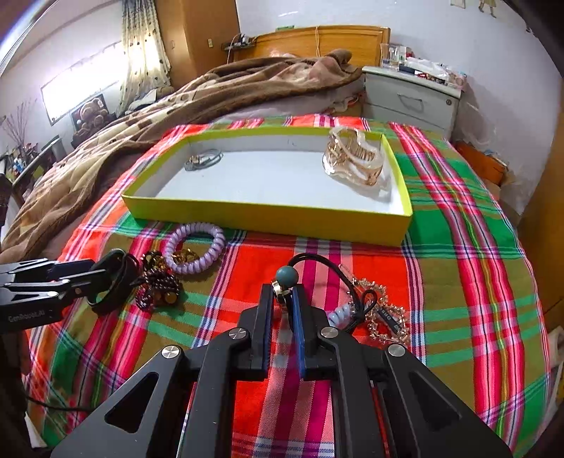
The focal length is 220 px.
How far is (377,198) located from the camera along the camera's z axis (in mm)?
187

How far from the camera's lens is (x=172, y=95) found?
3.376 ft

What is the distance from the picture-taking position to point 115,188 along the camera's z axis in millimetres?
273

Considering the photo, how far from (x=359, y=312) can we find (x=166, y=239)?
0.557 feet

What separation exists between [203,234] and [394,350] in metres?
0.163

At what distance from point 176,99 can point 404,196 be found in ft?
3.826

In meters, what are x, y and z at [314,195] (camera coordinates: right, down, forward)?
(0.031, -0.038, 0.196)

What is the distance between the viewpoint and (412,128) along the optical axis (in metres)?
0.309

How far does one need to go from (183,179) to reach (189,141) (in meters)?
0.082

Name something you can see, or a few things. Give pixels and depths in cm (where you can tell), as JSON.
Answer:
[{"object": "black hair tie", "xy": [319, 262]}, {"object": "grey hair tie", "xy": [204, 159]}, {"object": "purple spiral hair tie", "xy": [197, 252]}, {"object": "yellow-green tray", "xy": [268, 217], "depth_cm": 15.2}, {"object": "rhinestone clip", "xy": [384, 317], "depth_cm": 10.4}, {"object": "plaid cloth", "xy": [458, 247], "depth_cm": 14.0}]

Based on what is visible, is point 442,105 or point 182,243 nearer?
point 182,243

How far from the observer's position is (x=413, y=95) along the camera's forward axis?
1.827 feet

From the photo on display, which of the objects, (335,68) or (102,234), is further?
(335,68)

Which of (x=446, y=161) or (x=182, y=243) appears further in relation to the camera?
(x=446, y=161)

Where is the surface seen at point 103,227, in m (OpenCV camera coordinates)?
(-0.224, -0.012, 0.206)

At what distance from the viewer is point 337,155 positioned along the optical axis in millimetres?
197

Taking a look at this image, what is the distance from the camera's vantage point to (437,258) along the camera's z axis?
0.450 feet

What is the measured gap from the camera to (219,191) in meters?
0.218
